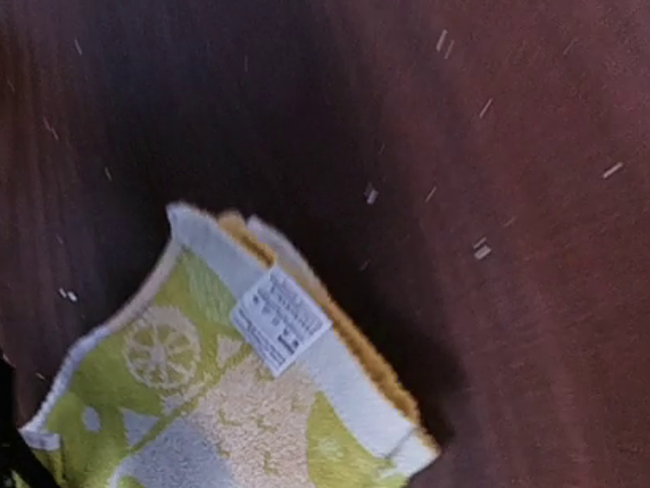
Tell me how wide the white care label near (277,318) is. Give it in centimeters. 3.3 cm
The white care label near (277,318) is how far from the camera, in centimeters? 21.3 cm
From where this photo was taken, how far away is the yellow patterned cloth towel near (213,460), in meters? 0.229 m
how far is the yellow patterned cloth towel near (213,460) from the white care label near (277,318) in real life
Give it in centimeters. 7.2 cm
